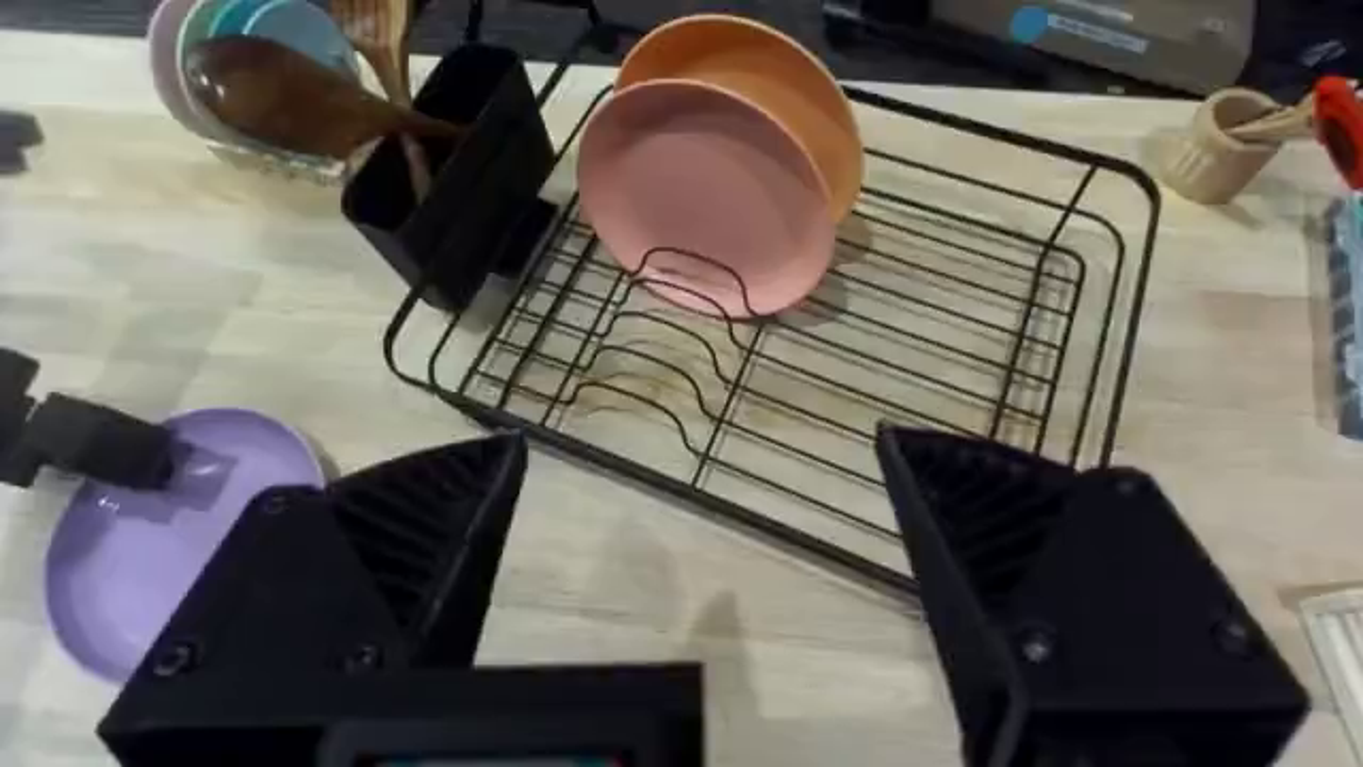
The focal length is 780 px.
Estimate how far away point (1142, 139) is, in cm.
61.0
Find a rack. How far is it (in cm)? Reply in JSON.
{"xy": [959, 333], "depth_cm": 54.7}
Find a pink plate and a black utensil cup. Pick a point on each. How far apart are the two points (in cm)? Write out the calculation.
Pink plate: pixel (697, 177), depth ≈ 50.1 cm
Black utensil cup: pixel (461, 235), depth ≈ 49.8 cm
Difference across the image ≈ 15.6 cm
Depth difference = 50.1 - 49.8 = 0.3 cm
Total distance = sqrt(difference across the image^2 + depth difference^2) = sqrt(15.6^2 + 0.3^2) = 15.6 cm
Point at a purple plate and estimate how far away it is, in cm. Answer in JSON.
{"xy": [135, 540], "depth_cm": 51.1}
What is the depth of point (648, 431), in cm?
52.8
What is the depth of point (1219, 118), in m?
0.554
